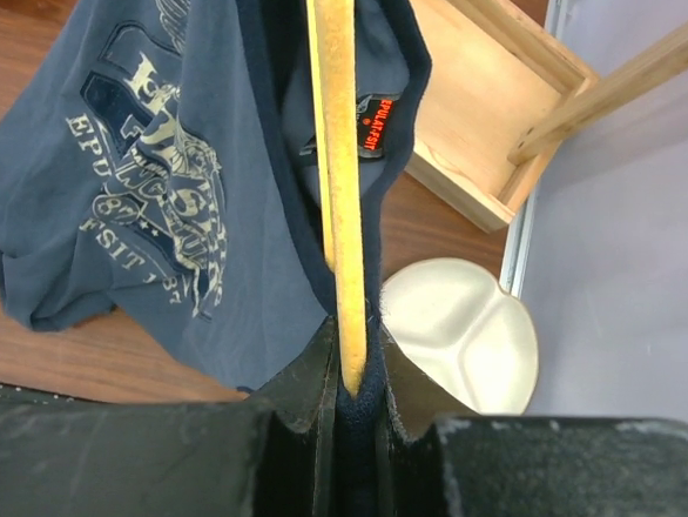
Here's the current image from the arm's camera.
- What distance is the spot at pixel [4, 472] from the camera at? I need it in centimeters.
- It's roughly 3.1 cm from the lens.
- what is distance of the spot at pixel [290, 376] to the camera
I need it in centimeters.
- 9.2 cm.
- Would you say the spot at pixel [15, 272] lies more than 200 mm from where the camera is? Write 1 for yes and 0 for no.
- 1
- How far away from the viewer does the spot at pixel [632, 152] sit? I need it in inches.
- Somewhere near 18.8 in.
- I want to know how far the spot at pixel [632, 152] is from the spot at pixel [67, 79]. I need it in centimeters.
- That's roughly 54.8 cm.
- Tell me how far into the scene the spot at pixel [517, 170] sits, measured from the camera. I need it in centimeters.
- 56.8 cm.
